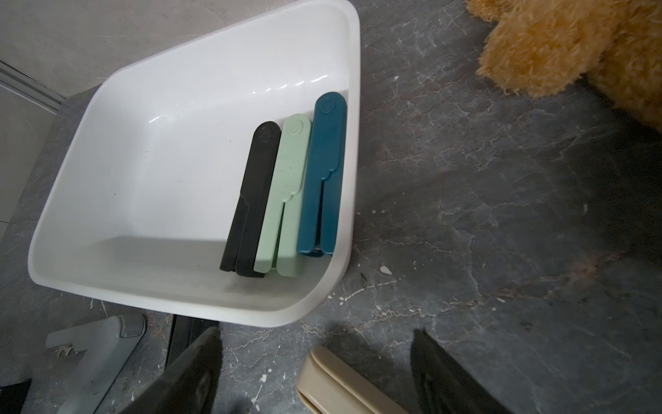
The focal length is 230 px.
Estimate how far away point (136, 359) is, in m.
0.245
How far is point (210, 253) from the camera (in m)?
0.247
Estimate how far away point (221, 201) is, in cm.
26.1
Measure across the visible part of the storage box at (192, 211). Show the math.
Real size ≈ 24.6 cm
Edges: (184, 314), (208, 35)
Size in pixels = √((208 − 184)² + (314 − 35)²) = 280 px
